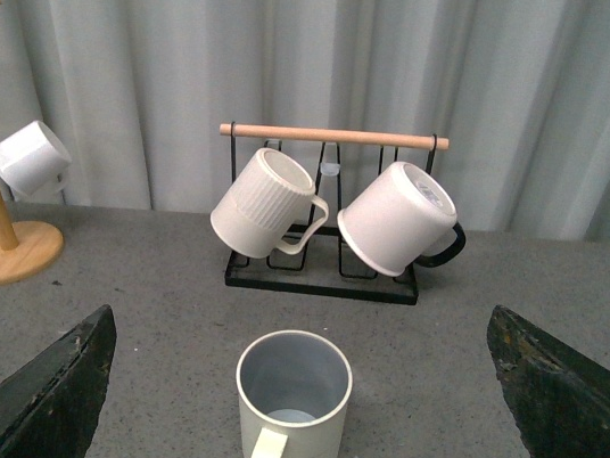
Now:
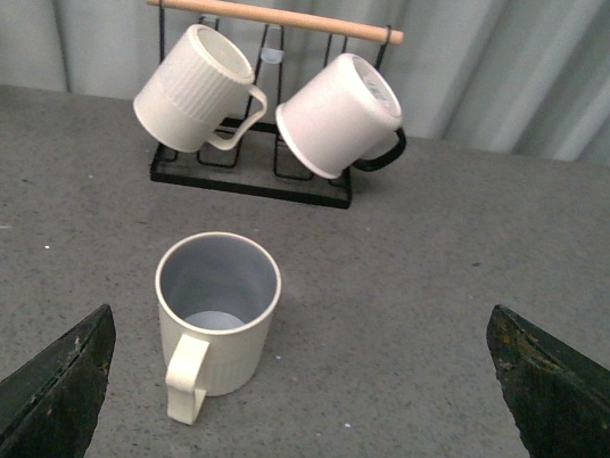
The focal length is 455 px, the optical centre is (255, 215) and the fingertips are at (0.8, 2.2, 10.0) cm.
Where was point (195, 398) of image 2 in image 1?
out of view
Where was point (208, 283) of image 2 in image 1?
[284, 380]
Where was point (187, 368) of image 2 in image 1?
out of view
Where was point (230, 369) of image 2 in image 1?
out of view
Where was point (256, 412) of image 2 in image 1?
out of view
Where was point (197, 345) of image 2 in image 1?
[276, 438]
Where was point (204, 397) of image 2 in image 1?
out of view
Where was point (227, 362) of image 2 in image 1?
out of view
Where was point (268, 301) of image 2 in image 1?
[341, 396]
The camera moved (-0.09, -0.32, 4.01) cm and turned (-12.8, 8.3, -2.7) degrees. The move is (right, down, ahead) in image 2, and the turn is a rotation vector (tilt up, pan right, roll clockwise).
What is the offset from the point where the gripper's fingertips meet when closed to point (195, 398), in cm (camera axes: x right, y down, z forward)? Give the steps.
Same point in image 1: out of view, so can't triangulate
Depth ≈ 27.6 cm
Right of the camera = (x - centre x) × depth / focal length = (195 - 255) × 27.6 / 455 = -3.6 cm
Down from the camera = (y - centre y) × depth / focal length = (398 - 215) × 27.6 / 455 = 11.1 cm
From the fingertips = (right, down, depth) - fingertips = (-3.6, 11.1, 27.6) - (0.8, 2.2, 10.0) = (-4.4, 8.9, 17.6) cm
Between the fingers? no
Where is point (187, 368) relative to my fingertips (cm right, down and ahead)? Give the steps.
Same point in image 1: out of view, so can't triangulate
Depth ≈ 26.2 cm
Right of the camera = (x - centre x) × depth / focal length = (187 - 255) × 26.2 / 455 = -3.9 cm
Down from the camera = (y - centre y) × depth / focal length = (368 - 215) × 26.2 / 455 = 8.8 cm
From the fingertips = (right, down, depth) - fingertips = (-3.9, 8.8, 26.2) - (0.8, 2.2, 10.0) = (-4.7, 6.6, 16.2) cm
Between the fingers? no
